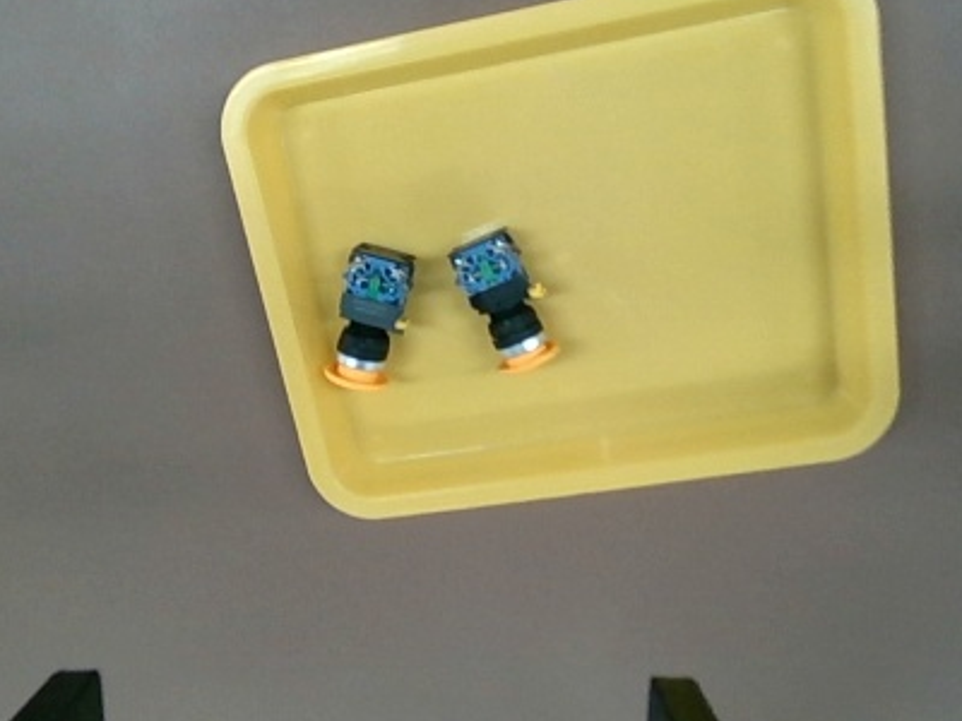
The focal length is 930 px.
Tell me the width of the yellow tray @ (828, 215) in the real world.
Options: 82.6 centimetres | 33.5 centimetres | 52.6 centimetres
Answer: 33.5 centimetres
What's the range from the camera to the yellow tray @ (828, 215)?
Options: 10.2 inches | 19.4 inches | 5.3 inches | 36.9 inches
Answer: 19.4 inches
